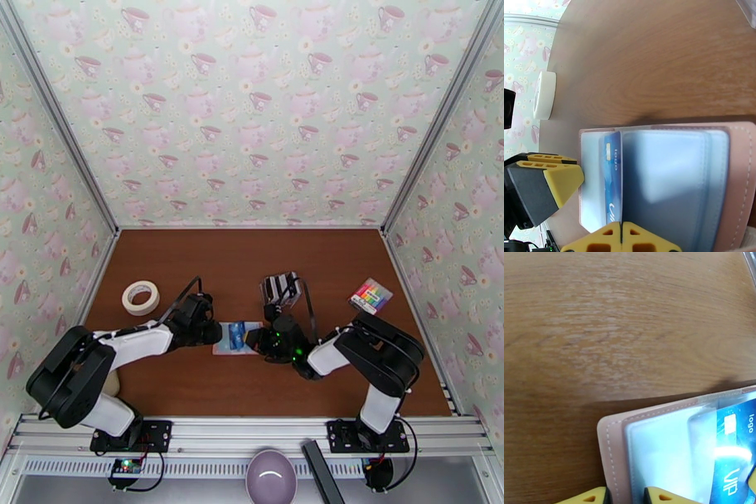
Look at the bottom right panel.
### How far must the end effector travel sideways and vertically to aim directly at the card holder @ (612,452)? I need it in cm. No need to be exact. Count right and down as positive.
-1, -2

### How far away is the blue card @ (736,447) from the hand's fingertips? I need it in cm. No need to be exact.
6

